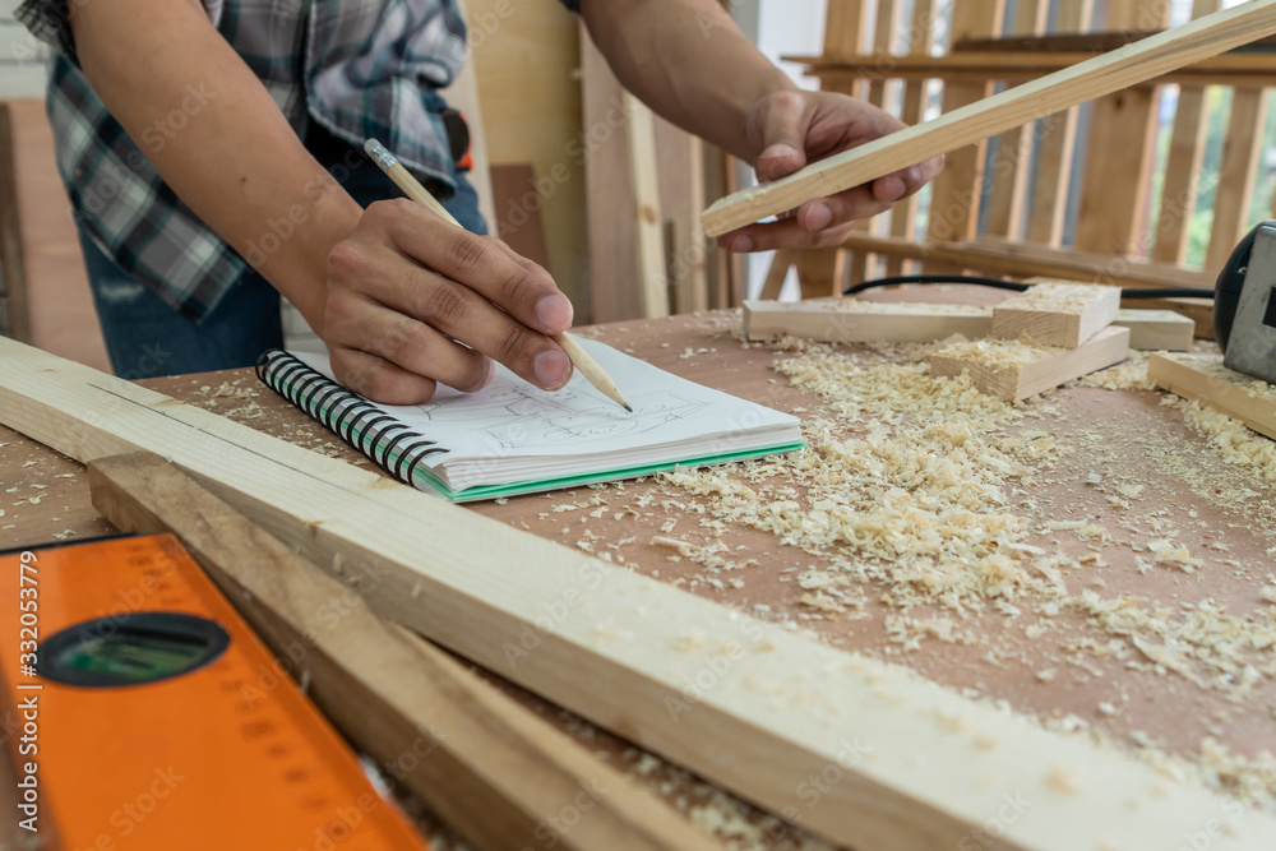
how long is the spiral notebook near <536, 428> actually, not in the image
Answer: 230 mm
